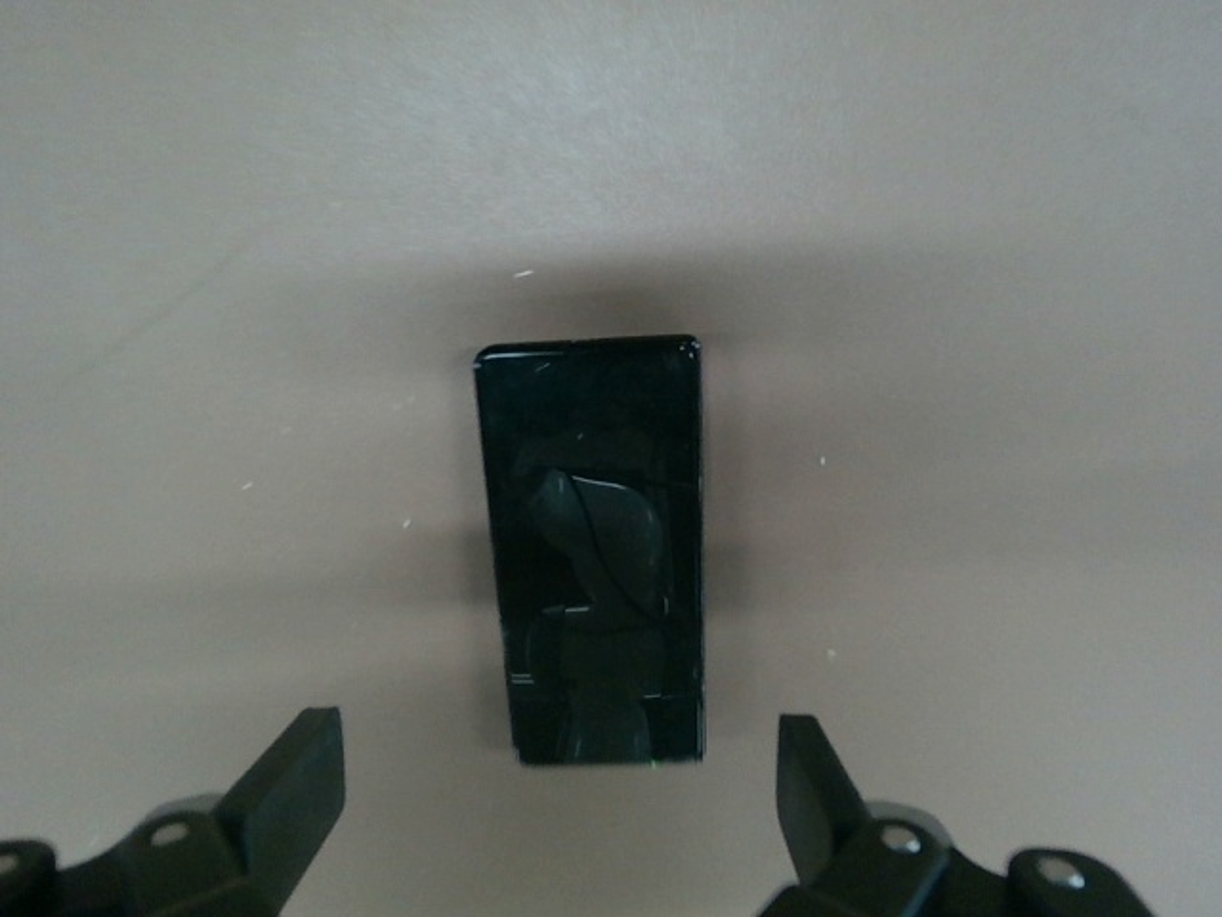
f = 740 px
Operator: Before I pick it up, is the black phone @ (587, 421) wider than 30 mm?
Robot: Yes
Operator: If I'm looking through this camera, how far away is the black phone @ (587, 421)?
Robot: Close to 9 in.
